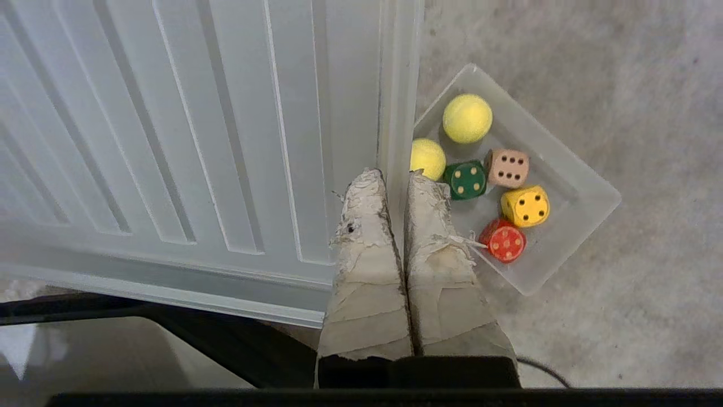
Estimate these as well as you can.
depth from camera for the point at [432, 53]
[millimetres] 524 mm or so.
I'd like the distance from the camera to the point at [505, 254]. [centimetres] About 48.9 cm from the camera.
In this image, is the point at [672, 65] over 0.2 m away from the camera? Yep
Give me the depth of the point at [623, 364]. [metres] It's 0.544 m away.
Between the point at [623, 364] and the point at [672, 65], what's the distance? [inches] They're about 17.5 in apart.
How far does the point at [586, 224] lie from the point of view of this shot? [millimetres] 476 mm from the camera.
